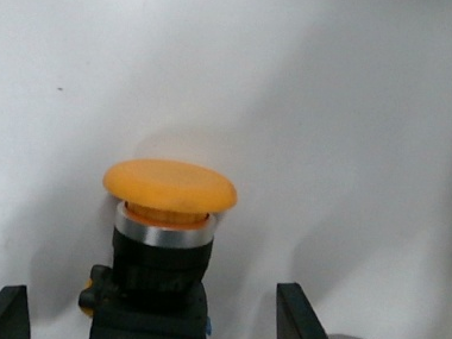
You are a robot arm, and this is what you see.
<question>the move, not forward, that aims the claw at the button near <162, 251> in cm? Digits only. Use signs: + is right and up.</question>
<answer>+0.4, +1.8</answer>
